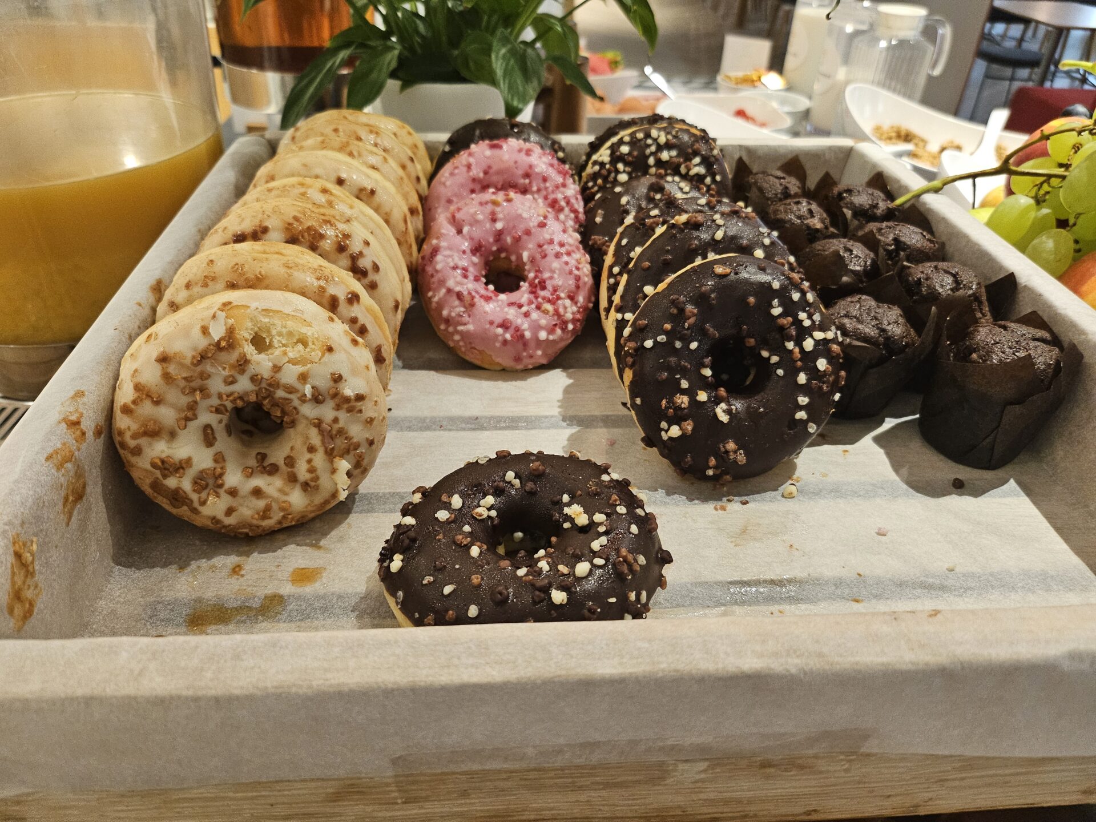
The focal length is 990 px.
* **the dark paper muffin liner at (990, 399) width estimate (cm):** 7.0
